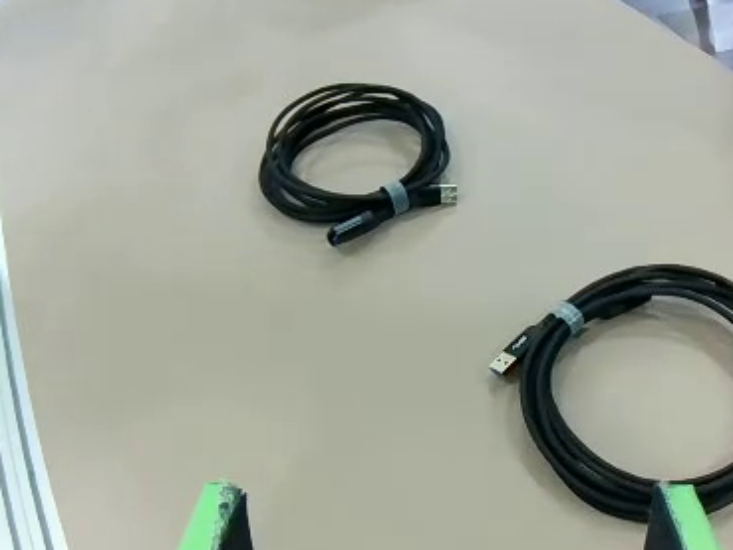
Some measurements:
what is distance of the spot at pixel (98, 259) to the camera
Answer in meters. Roughly 0.499 m
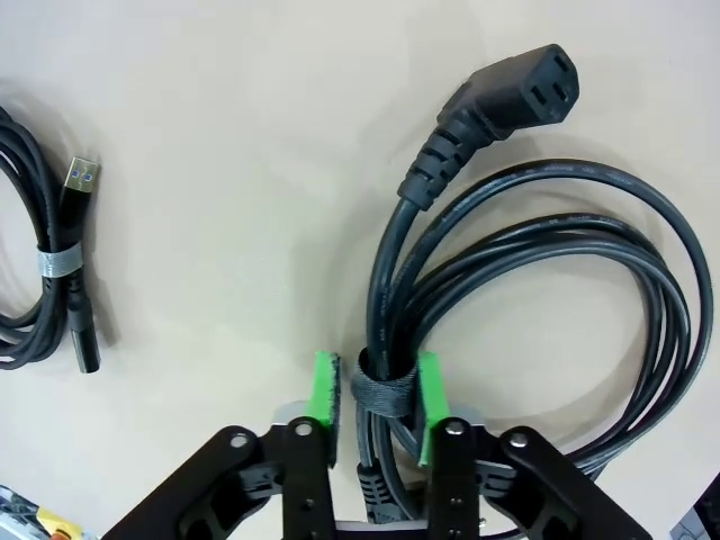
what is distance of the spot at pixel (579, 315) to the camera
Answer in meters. Roughly 0.150 m
